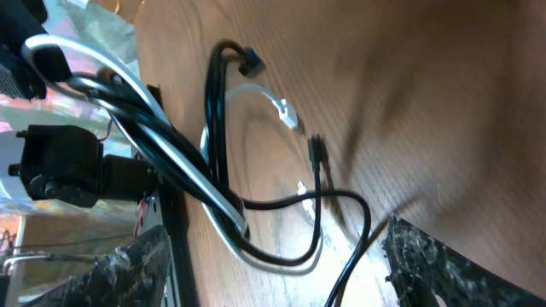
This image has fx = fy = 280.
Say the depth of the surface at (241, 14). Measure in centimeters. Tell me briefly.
The surface at (241, 14) has a depth from the camera of 39 centimeters.

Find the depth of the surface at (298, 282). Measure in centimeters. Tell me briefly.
The surface at (298, 282) has a depth from the camera of 24 centimeters.

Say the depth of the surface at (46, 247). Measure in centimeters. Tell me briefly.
Looking through the camera, the surface at (46, 247) is about 122 centimeters away.

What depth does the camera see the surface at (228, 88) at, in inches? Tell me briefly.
The z-distance from the camera to the surface at (228, 88) is 15 inches.

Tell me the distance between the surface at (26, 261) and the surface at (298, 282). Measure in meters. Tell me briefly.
Between the surface at (26, 261) and the surface at (298, 282), the distance is 1.42 meters.

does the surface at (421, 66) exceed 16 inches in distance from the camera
Nope.

